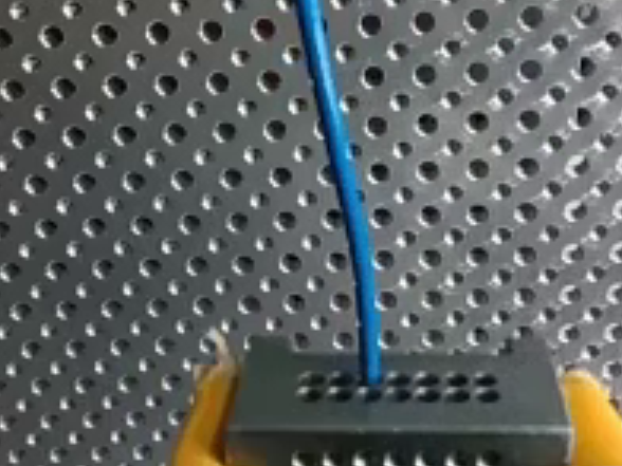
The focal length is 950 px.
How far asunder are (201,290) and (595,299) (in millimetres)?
171

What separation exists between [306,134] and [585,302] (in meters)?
0.141

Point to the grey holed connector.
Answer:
(398, 401)

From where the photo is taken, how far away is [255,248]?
0.407m

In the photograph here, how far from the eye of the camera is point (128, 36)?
1.215 feet

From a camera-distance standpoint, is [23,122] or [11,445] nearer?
[23,122]

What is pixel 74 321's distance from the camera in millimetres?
431

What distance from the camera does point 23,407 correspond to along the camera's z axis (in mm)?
458

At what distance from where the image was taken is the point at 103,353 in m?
0.438

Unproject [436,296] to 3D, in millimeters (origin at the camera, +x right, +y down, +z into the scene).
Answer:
(55, 28, 415)

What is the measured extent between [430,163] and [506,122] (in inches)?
1.39

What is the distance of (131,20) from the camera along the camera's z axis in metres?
0.367

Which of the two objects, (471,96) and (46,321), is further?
(46,321)

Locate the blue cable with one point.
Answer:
(337, 144)

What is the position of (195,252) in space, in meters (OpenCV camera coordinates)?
(-0.049, 0.008, 0.410)

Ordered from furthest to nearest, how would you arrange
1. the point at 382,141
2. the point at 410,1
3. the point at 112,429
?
the point at 112,429, the point at 382,141, the point at 410,1

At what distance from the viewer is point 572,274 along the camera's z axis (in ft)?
1.312

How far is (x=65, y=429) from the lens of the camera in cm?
46.0

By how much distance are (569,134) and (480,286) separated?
0.252 feet
